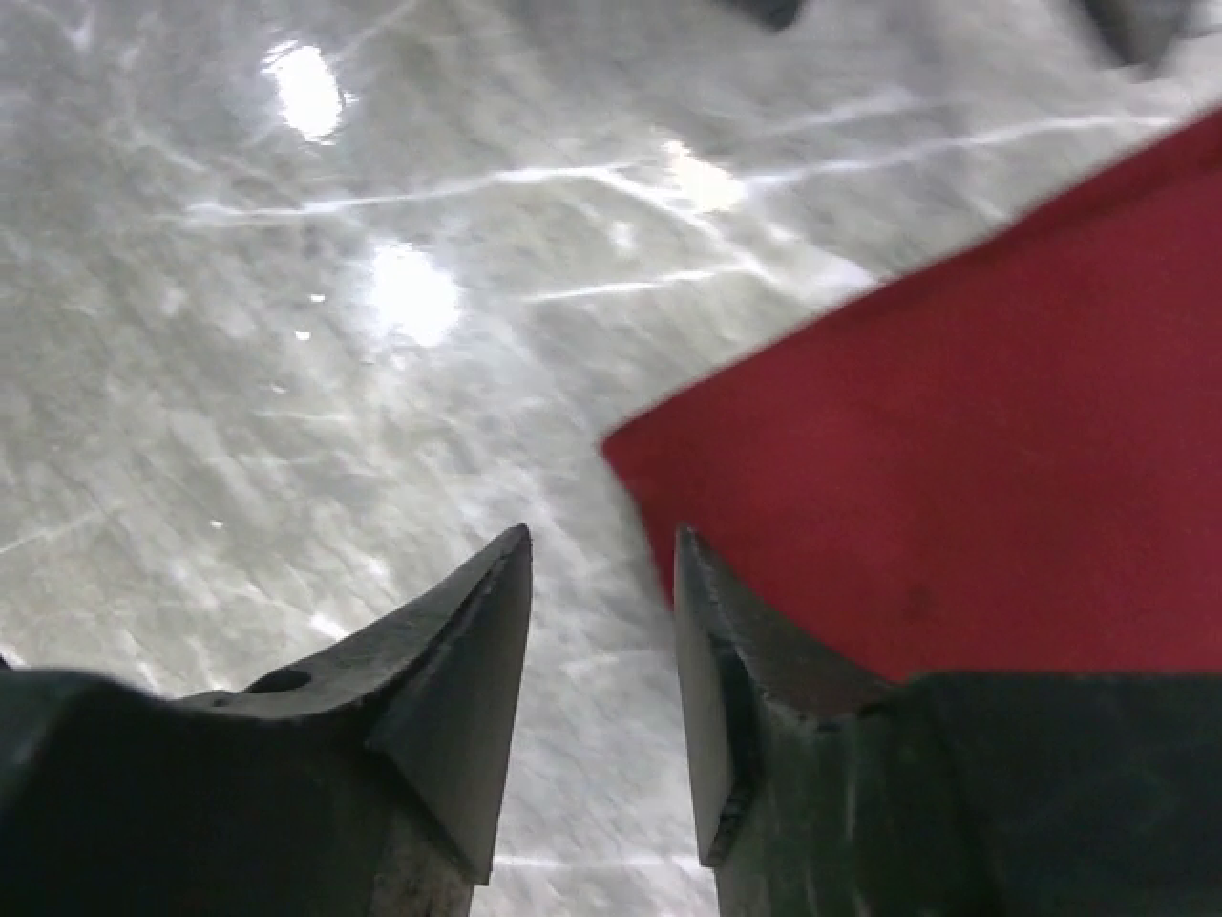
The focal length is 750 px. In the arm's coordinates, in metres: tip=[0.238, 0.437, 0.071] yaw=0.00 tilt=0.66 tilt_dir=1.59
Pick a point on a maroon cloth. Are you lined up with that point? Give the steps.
Maroon cloth: at (965, 472)
Spot straight below the gripper: (611, 478)
Gap right in the image ≈ 0.088 m
Gap up in the image ≈ 0.006 m
Image right, in the arm's axes = (cos(yaw), sin(yaw)) = (cos(0.00), sin(0.00)) = (1.000, 0.000)
Image up, in the arm's axes = (-sin(yaw), cos(yaw)) = (0.000, 1.000)
Move = gap right × image right + gap up × image up = 0.088 × (1.000, 0.000) + 0.006 × (0.000, 1.000) = (0.088, 0.006) m
New position = tip + move = (0.238, 0.437) + (0.088, 0.006) = (0.326, 0.443) m
Length of the move = √(0.088² + 0.006²) = 0.088 m
Lined up (within 0.02 m)? 0.088 ≥ 0.02, so no
